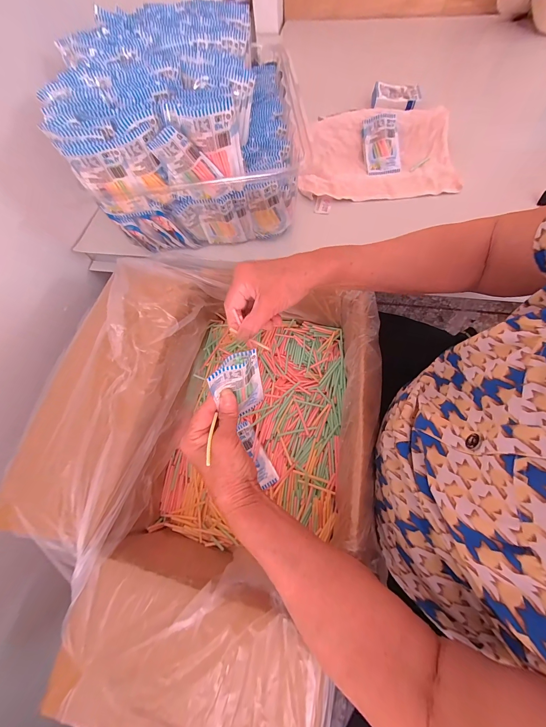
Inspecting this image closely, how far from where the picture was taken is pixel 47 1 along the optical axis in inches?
23.31

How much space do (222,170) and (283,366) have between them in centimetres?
31.0

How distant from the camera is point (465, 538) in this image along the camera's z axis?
20.9cm

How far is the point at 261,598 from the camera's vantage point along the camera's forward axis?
0.902 ft

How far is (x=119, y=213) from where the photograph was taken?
0.41 meters

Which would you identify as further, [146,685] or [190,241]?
[190,241]

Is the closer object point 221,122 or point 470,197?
point 221,122

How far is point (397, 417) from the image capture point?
305 millimetres

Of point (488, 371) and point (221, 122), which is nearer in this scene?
point (488, 371)

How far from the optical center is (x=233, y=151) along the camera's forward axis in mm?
351

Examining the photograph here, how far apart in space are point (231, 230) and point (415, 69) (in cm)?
125.1

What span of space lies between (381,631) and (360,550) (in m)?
0.07

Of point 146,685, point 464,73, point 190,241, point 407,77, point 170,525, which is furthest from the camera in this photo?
point 407,77

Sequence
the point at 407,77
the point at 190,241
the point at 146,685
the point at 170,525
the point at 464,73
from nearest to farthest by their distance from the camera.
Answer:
the point at 146,685, the point at 170,525, the point at 190,241, the point at 464,73, the point at 407,77

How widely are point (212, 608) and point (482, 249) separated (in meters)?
0.44

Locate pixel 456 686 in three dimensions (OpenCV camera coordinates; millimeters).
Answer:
(122, 214, 192)

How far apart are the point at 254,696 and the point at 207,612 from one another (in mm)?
72

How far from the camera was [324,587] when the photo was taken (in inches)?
9.39

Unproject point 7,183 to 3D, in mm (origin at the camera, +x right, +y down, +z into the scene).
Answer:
(-455, -310, 470)

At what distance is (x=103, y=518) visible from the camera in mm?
300

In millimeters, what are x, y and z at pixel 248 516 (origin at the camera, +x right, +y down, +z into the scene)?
(-24, 147, 275)

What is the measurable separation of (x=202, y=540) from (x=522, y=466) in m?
0.40

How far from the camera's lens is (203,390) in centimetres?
48.3
